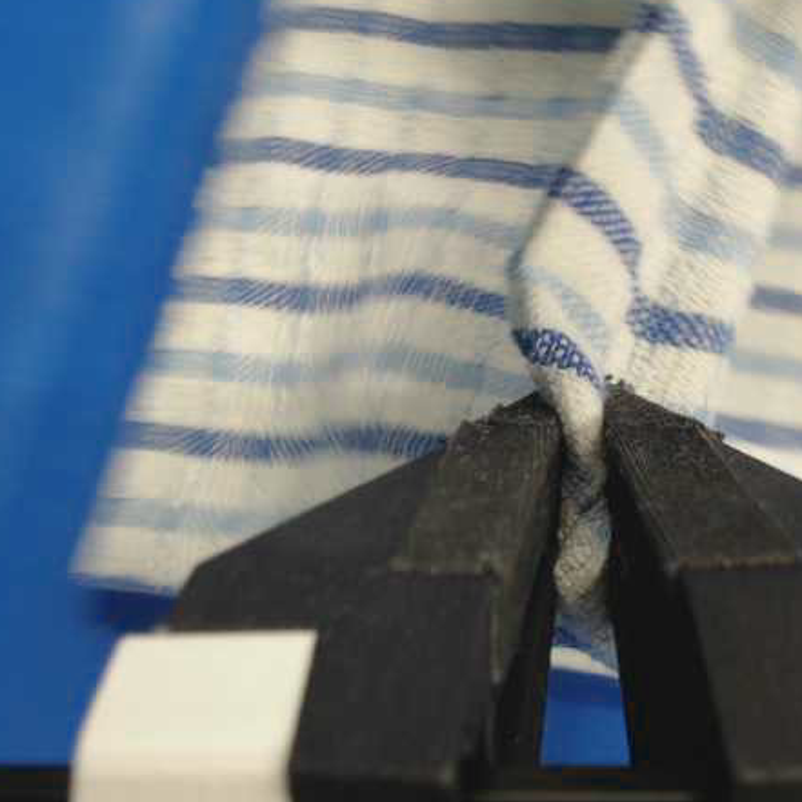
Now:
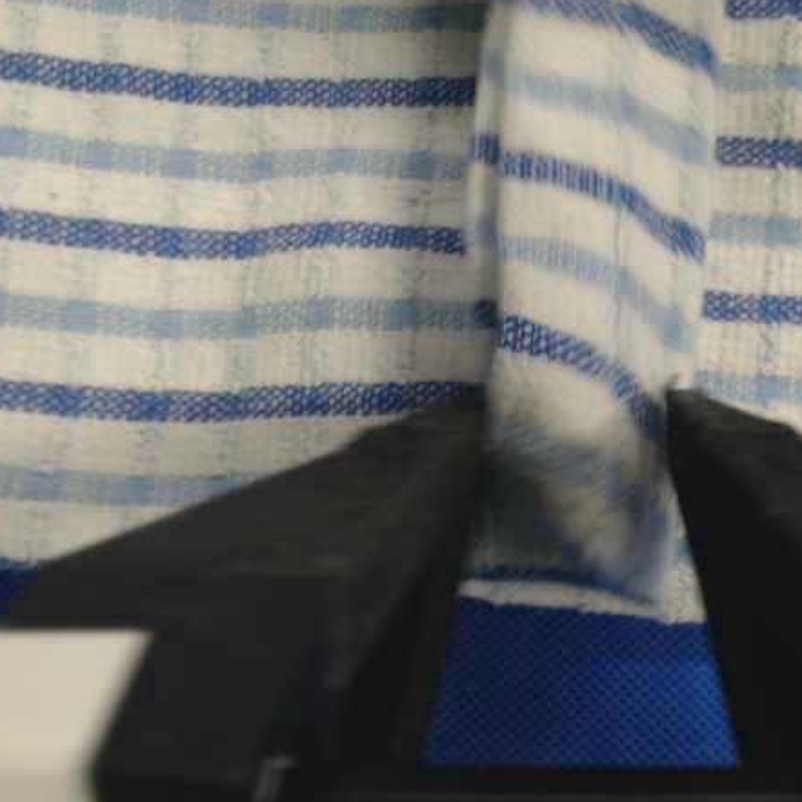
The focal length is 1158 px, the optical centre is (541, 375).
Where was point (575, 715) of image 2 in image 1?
out of view
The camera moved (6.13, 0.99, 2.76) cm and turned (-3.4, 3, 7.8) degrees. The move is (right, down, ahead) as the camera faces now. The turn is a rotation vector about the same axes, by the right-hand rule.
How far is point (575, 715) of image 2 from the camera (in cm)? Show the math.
In image 1: out of view, so can't triangulate
Depth by eye ≈ 17.3 cm
